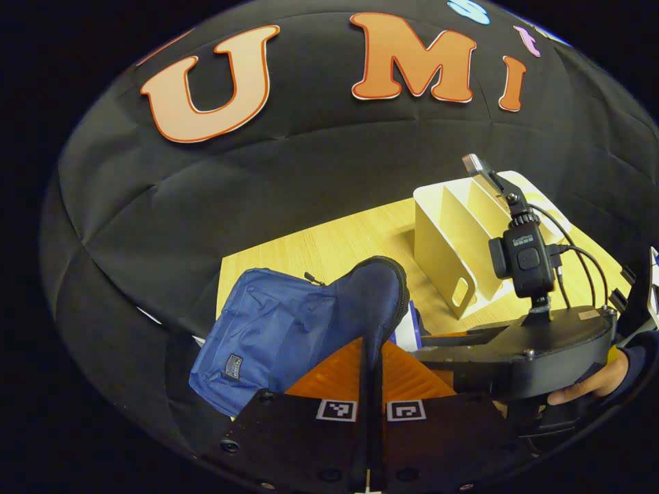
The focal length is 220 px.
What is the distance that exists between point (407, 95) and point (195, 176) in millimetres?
549

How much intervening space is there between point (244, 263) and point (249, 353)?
0.373 metres

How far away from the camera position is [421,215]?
40.0cm

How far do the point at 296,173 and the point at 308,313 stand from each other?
375 mm

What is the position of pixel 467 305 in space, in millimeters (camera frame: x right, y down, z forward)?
(238, 119, 318)

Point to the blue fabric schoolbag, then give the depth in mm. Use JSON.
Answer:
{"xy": [271, 328], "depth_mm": 329}

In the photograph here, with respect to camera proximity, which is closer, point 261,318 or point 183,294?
point 261,318

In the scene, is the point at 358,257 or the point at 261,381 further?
the point at 358,257

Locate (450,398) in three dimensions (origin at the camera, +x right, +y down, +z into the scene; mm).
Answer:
(44, 67, 56)

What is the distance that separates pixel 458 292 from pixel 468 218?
169 mm

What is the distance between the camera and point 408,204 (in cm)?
66.4

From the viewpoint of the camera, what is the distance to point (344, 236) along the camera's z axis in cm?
61.4

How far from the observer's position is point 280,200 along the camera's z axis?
56.9cm

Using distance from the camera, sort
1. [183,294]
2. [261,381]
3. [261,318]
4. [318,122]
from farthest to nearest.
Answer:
[183,294] → [318,122] → [261,318] → [261,381]

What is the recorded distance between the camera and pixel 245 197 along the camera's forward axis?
53.3 centimetres

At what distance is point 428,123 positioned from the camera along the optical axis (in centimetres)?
44.7

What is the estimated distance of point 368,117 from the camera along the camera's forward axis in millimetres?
424

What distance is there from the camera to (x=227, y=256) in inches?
25.93
